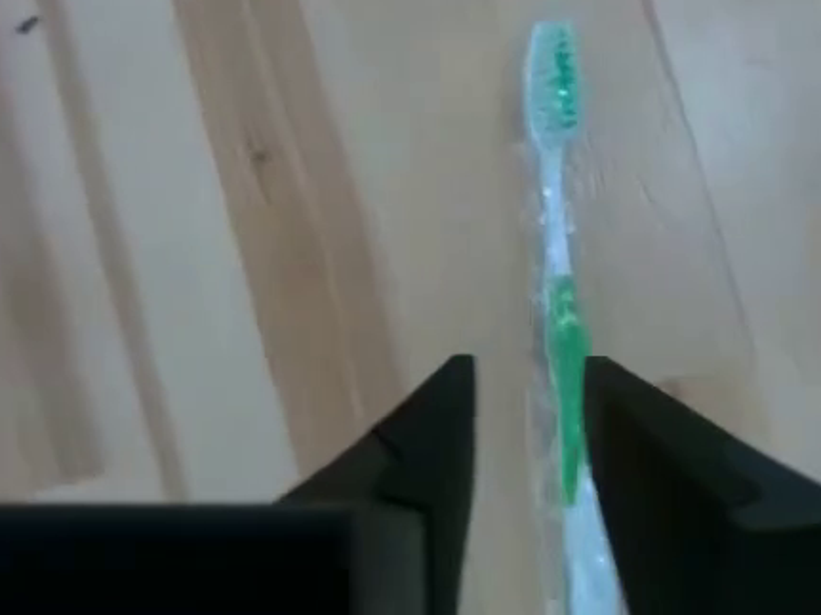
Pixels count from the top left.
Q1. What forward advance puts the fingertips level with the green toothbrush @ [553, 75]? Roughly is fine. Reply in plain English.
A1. Estimated 0.08 m.

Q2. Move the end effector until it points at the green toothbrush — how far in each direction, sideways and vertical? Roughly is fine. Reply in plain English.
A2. Move 0.01 m right and 0.05 m up to align with the green toothbrush.

